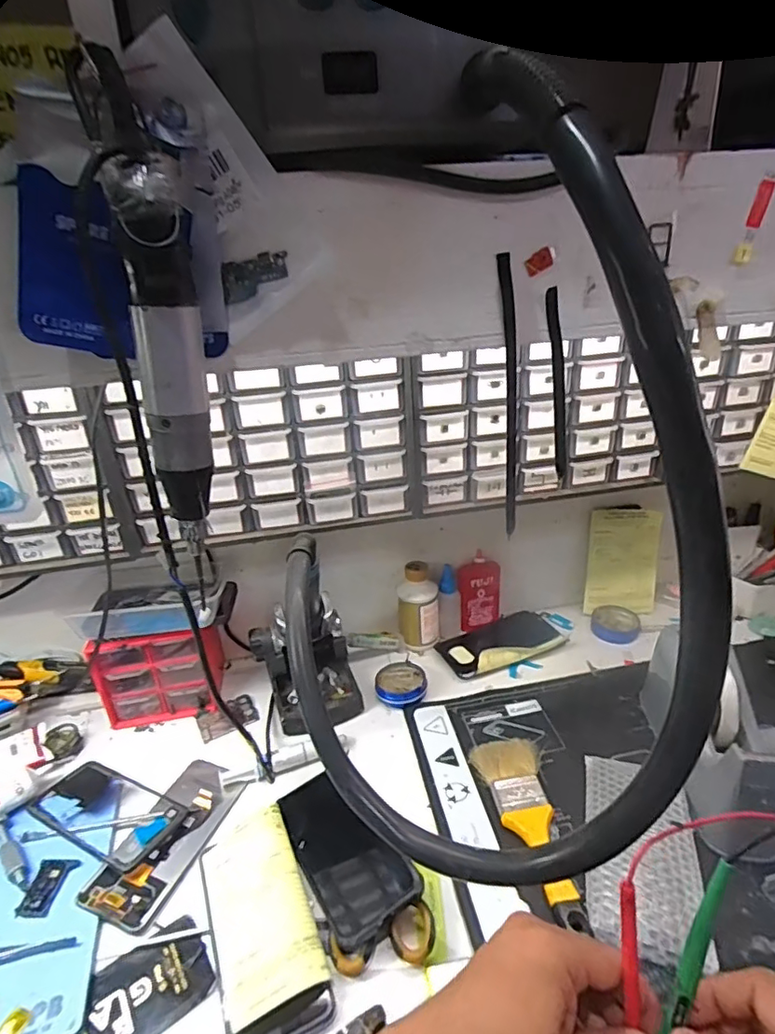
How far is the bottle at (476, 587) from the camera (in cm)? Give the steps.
Edge pixels: (478, 551), (483, 626)
Real span across the line of sight ≈ 10.4 cm
Span in the image = √((483 - 478)² + (626 - 551)²) = 75 px
Focal length ≈ 550 px
Depth = focal length × real span / span in the image = 550 × 10.4 / 75 = 76.3 cm
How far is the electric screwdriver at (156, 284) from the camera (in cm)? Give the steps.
Edge pixels: (94, 43), (202, 522)
Real span across the line of sight ≈ 24.0 cm
Span in the image = √((202 - 94)² + (522 - 43)²) = 491 px
Depth = focal length × real span / span in the image = 550 × 24.0 / 491 = 26.9 cm
